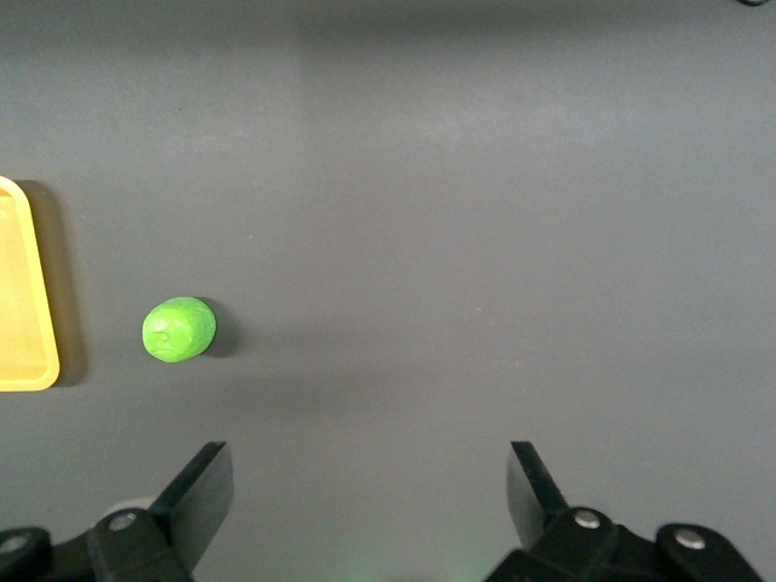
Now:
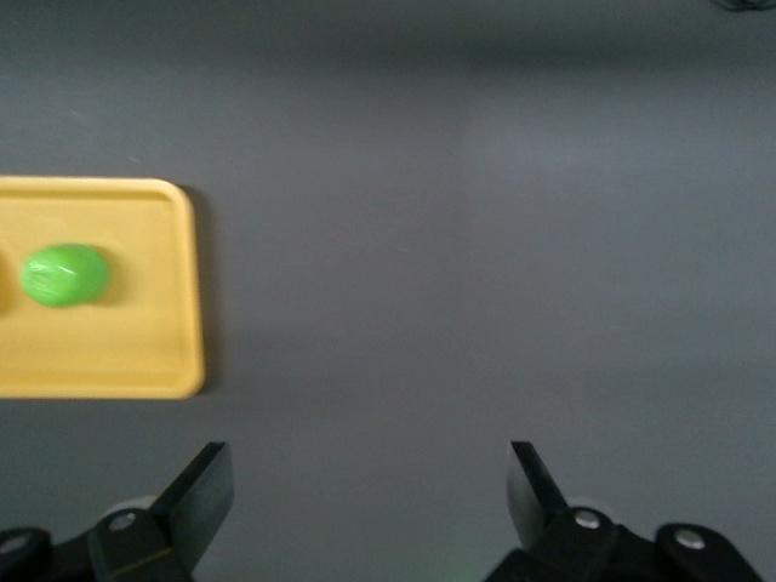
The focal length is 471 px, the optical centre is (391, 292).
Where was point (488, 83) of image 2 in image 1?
[318, 58]
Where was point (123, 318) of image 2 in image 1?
out of view
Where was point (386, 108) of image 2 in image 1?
[217, 91]
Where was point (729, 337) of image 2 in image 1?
[601, 313]
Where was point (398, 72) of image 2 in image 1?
[225, 53]
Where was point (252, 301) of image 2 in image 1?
[108, 293]
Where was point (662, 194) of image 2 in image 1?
[514, 164]
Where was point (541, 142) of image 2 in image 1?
[380, 116]
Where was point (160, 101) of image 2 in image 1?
out of view
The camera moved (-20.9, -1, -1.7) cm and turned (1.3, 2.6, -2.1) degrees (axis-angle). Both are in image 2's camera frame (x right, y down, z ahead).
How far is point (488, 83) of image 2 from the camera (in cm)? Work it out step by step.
In image 1: (318, 58)
Lens distortion: small
Corrected for the turn = (318, 58) rotated by (-1.3, -2.6, 2.1) degrees = (305, 67)
Shift in x = 305 - 488 = -183 px
Pixels from centre = 305 - 391 = -86 px
Depth = (focal length × move right - pixels from centre × move ahead) / shift = (471 × (-20.9) - (-86) × (-1.7)) / (-183) = (-9843.9 - 146.2) / (-183) = -9990.1 / (-183) = 54.6 cm
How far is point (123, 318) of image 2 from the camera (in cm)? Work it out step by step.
In image 1: out of view, so can't triangulate
Depth ≈ 58.8 cm
